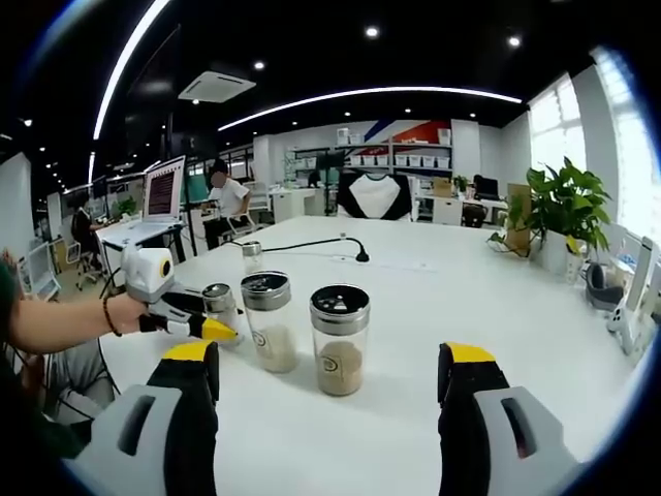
Operator: I need the actual distance from the spot at (352, 134) to the brown-filled jar at pixel (340, 340), not the on-screen one. Report lengths in m. Answer in JSON.
Robot: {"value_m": 5.64}
Operator: Which of these two is further from the camera: the spot at (413, 87), the brown-filled jar at pixel (340, 340)? Answer in JSON.
Robot: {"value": "spot at (413, 87)"}
Operator: I'd like the distance from the camera to the spot at (352, 134). Report lengths in m. Answer in JSON.
Robot: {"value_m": 4.96}
